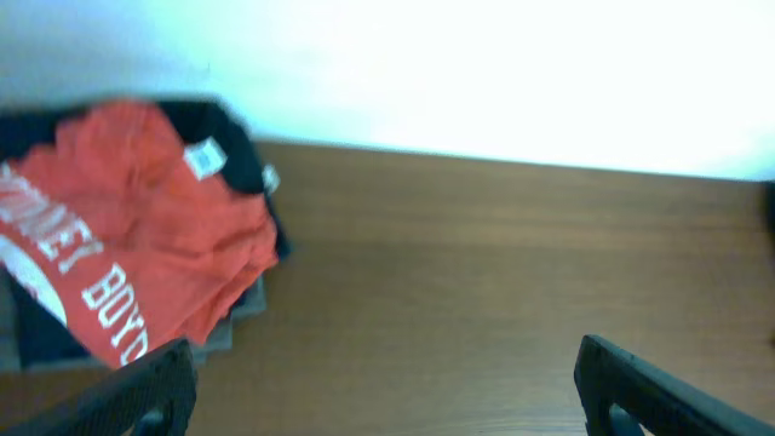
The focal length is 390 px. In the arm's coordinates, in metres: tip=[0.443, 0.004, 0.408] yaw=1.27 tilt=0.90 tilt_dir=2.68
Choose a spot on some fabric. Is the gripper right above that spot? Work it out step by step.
Fabric: pixel (136, 252)
Going straight down, the gripper lands at: (315, 388)
Error right in the picture: about -0.196 m
Error up in the picture: about 0.122 m
Picture right, in the arm's axes = (cos(yaw), sin(yaw)) = (cos(1.27), sin(1.27)) = (0.296, 0.955)
Picture up, in the arm's axes = (-sin(yaw), cos(yaw)) = (-0.955, 0.296)
Move = error right * picture right + error up * picture up = -0.196 * (0.296, 0.955) + 0.122 * (-0.955, 0.296) = (-0.175, -0.151) m
New position = tip + move = (0.443, 0.004) + (-0.175, -0.151) = (0.268, -0.147) m
Distance to move = sqrt((-0.175)^2 + (-0.151)^2) = 0.231 m
Lined up (within 0.02 m)? 0.231 >= 0.02, so no
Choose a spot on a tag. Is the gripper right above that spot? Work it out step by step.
Tag: pixel (202, 155)
Going straight down, the gripper lands at: (315, 388)
Error right in the picture: about -0.156 m
Error up in the picture: about 0.246 m
Picture right, in the arm's axes = (cos(yaw), sin(yaw)) = (cos(1.27), sin(1.27)) = (0.296, 0.955)
Picture up, in the arm's axes = (-sin(yaw), cos(yaw)) = (-0.955, 0.296)
Move = error right * picture right + error up * picture up = -0.156 * (0.296, 0.955) + 0.246 * (-0.955, 0.296) = (-0.281, -0.076) m
New position = tip + move = (0.443, 0.004) + (-0.281, -0.076) = (0.162, -0.072) m
Distance to move = sqrt((-0.281)^2 + (-0.076)^2) = 0.291 m
Lined up (within 0.02 m)? 0.291 >= 0.02, so no
